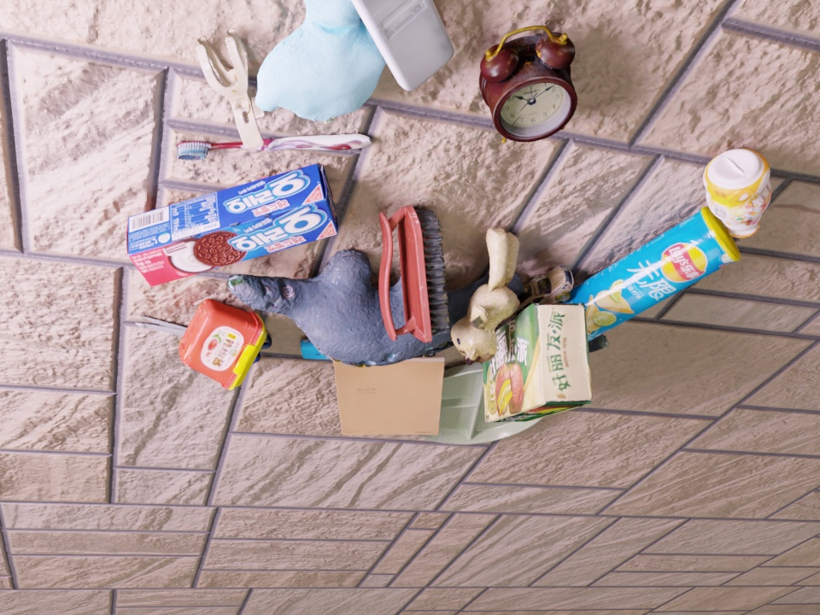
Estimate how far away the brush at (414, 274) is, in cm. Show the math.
Edge pixels: (412, 205), (422, 342)
Physical size across the view ≈ 14.9 cm
Size in pixels = √((422 − 412)² + (342 − 205)²) = 137 px
Focal length ≈ 780 px
Depth = focal length × physical size / size in pixels = 780 × 14.9 / 137 = 84.8 cm
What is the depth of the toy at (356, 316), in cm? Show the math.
Edge pixels: (227, 280), (450, 327)
Physical size across the view ≈ 26.8 cm
Size in pixels = √((450 − 227)² + (327 − 280)²) = 228 px
Depth = focal length × physical size / size in pixels = 780 × 26.8 / 228 = 91.7 cm
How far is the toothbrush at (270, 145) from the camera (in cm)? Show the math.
Edge pixels: (177, 150), (372, 142)
Physical size across the view ≈ 18.7 cm
Size in pixels = √((372 − 177)² + (150 − 142)²) = 195 px
Depth = focal length × physical size / size in pixels = 780 × 18.7 / 195 = 74.8 cm
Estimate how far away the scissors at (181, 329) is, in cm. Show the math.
Edge pixels: (136, 321), (272, 343)
Physical size across the view ≈ 17.4 cm
Size in pixels = √((272 − 136)² + (343 − 321)²) = 138 px
Depth = focal length × physical size / size in pixels = 780 × 17.4 / 138 = 98.3 cm
